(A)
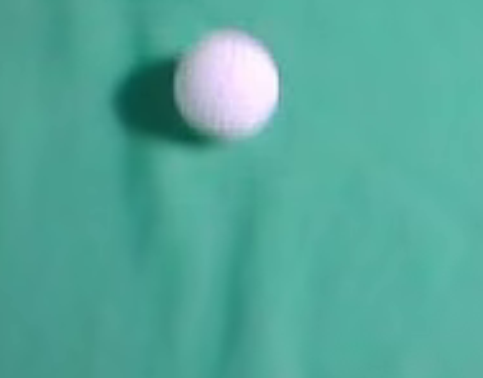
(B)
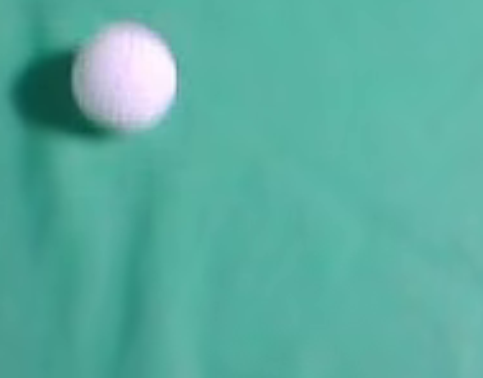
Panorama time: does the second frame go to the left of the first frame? no
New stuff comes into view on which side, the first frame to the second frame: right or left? right
